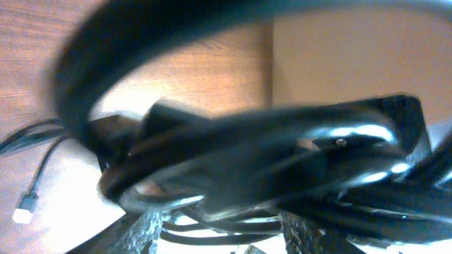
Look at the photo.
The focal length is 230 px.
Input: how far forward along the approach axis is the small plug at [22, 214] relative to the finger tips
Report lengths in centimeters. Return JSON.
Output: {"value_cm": 14.4}
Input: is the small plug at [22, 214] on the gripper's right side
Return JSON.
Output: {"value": false}
